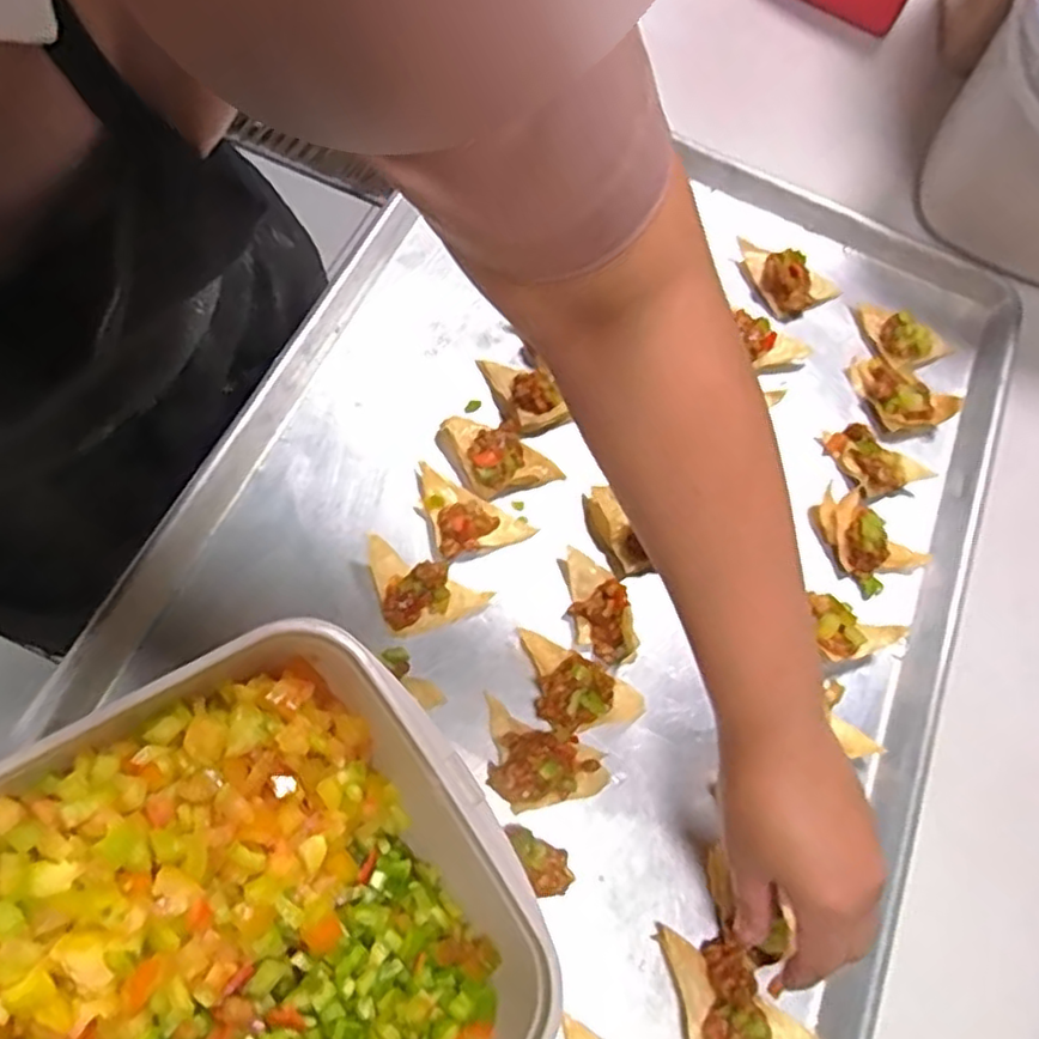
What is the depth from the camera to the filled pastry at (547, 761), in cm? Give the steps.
Edges: (489, 723), (609, 781)
Real span across the view ~ 7.3 cm
Span in the image = sqrt((609 - 489)**2 + (781 - 723)**2) = 133 px
Focal length ~ 770 px
Depth = focal length * real span / span in the image = 770 * 7.3 / 133 = 42.3 cm
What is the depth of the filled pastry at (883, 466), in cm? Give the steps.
Edges: (819, 440), (933, 476)
Real span across the view ~ 8.3 cm
Span in the image = sqrt((933 - 819)**2 + (476 - 440)**2) = 120 px
Depth = focal length * real span / span in the image = 770 * 8.3 / 120 = 53.3 cm
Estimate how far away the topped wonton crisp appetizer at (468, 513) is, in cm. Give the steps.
Edges: (417, 469), (535, 534)
Real span across the view ~ 8.4 cm
Span in the image = sqrt((535 - 417)**2 + (534 - 469)**2) = 135 px
Depth = focal length * real span / span in the image = 770 * 8.4 / 135 = 47.9 cm
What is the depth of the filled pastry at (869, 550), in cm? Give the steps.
Edges: (827, 489), (912, 572)
Real span across the view ~ 7.8 cm
Span in the image = sqrt((912 - 827)**2 + (572 - 489)**2) = 119 px
Depth = focal length * real span / span in the image = 770 * 7.8 / 119 = 50.5 cm
